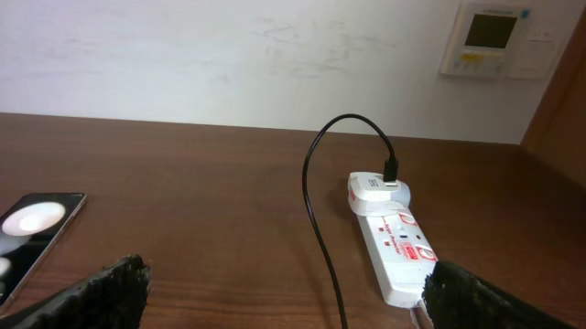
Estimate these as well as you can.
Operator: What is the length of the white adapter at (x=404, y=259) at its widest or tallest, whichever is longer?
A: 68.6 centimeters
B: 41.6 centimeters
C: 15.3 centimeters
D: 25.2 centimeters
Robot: C
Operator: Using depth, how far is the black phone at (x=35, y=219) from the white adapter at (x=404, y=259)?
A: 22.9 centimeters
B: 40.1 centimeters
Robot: B
